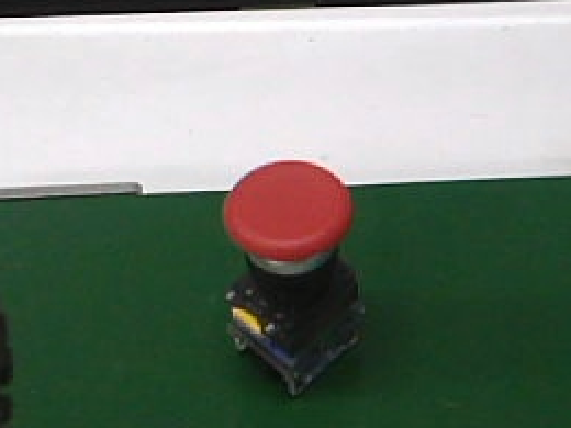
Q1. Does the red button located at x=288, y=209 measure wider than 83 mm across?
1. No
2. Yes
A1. 1.

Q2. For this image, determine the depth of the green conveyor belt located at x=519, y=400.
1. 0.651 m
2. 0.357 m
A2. 2.

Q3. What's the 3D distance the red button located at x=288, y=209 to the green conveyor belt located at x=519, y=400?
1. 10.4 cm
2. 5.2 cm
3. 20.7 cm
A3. 1.

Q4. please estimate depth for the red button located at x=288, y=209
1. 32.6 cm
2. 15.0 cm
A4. 1.

